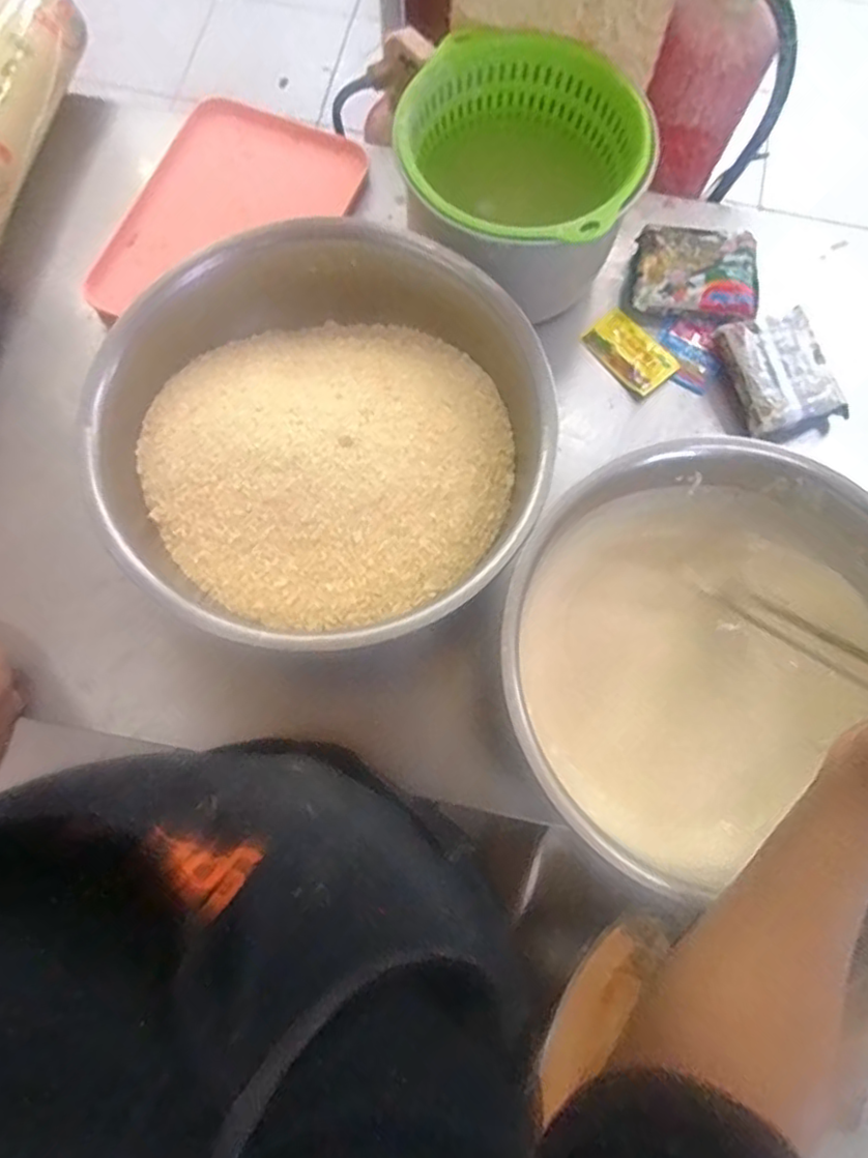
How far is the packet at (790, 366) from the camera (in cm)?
68.6
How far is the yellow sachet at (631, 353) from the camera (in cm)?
70.9
